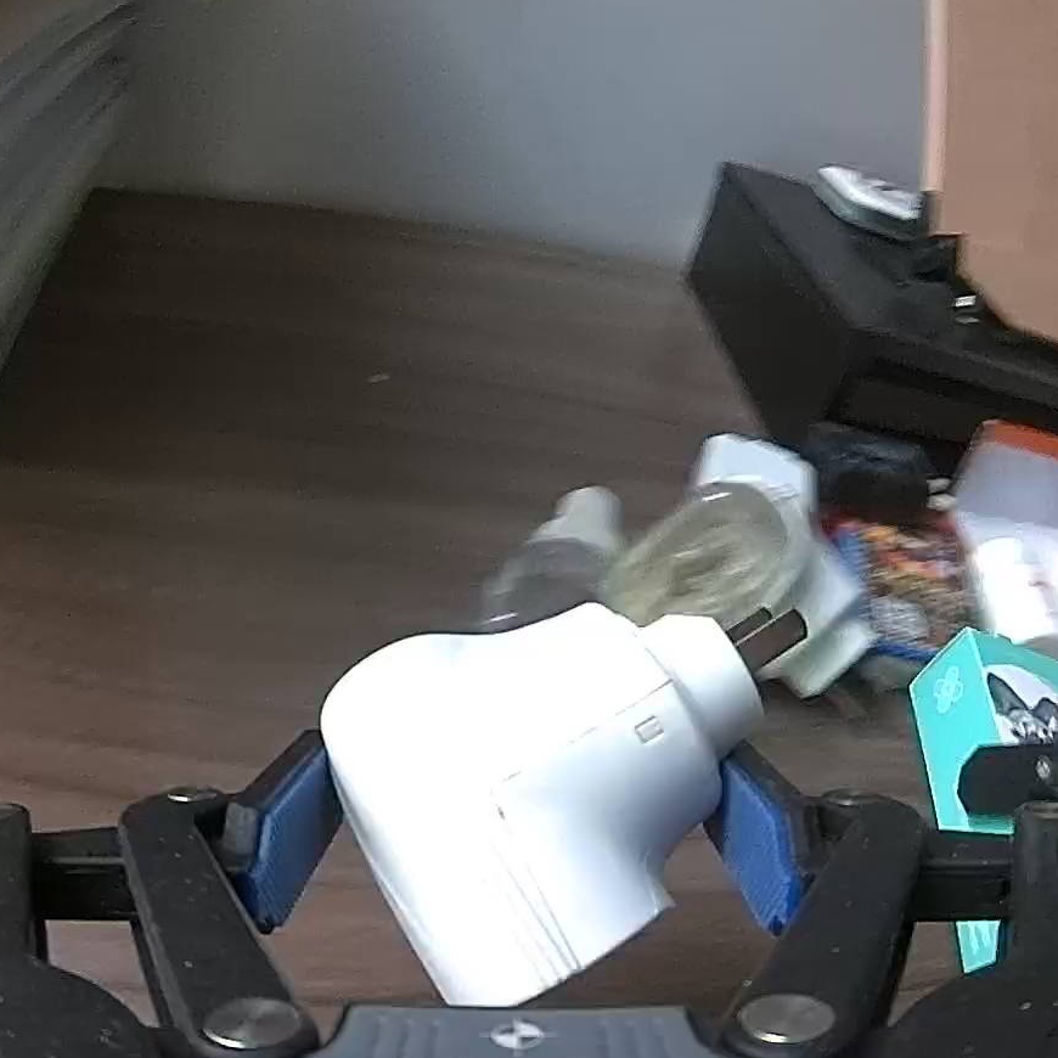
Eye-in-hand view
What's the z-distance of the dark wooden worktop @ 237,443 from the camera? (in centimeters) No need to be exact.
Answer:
Its depth is about 31 centimeters.
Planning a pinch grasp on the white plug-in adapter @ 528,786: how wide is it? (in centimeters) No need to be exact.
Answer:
I'd say 6 centimeters.
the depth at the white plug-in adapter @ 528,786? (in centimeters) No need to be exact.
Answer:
Somewhere near 12 centimeters.
